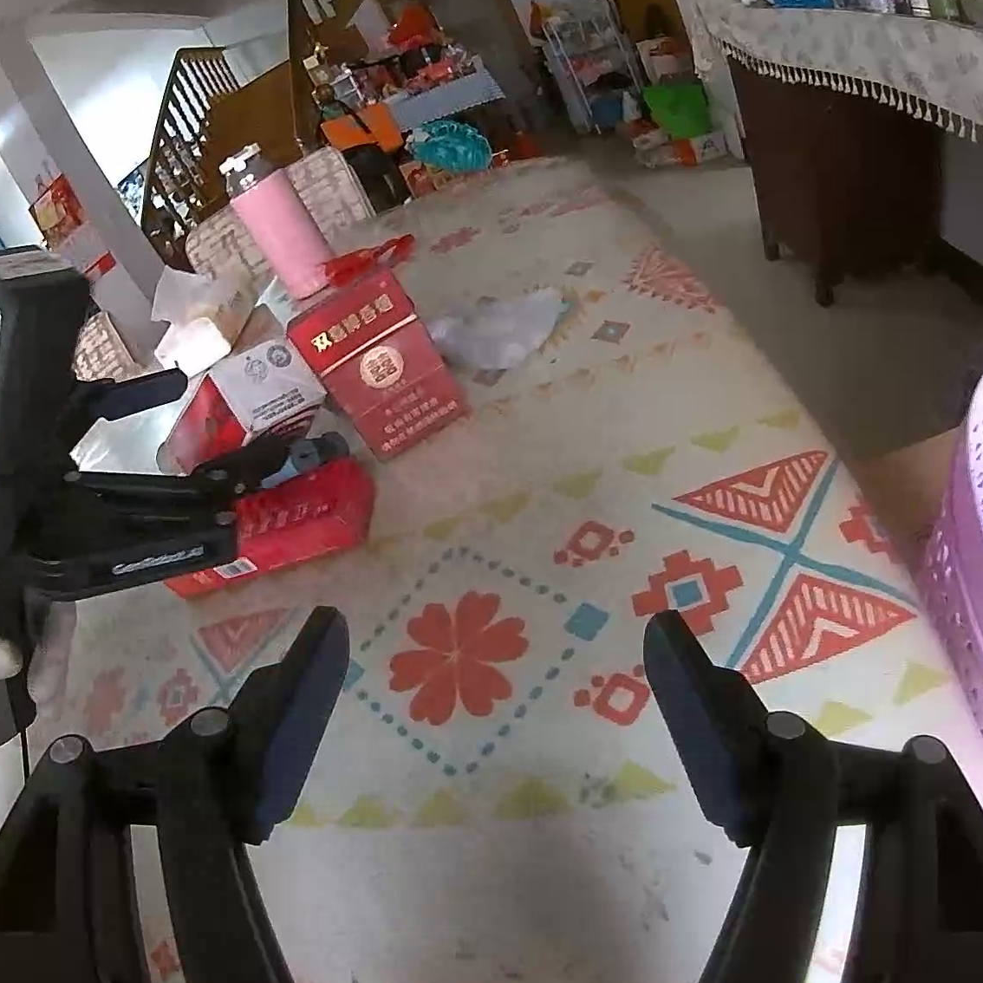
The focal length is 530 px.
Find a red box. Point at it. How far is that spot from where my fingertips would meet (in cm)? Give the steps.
Where the fingertips would meet: at (500, 621), depth ≈ 12.9 cm
Red box: at (367, 345), depth ≈ 23.7 cm
Ahead = object depth - fingertip depth = 23.7 - 12.9 = 10.8 cm
Right of the fingertips ≈ -6.1 cm
Down from the fingertips ≈ -9.7 cm
Total distance = √(ahead² + right² + down²) = √(10.8² + (-6.1)² + (-9.7)²) = 15.7 cm
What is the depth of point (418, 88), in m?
2.330
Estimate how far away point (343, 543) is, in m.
0.240
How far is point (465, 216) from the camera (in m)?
0.525
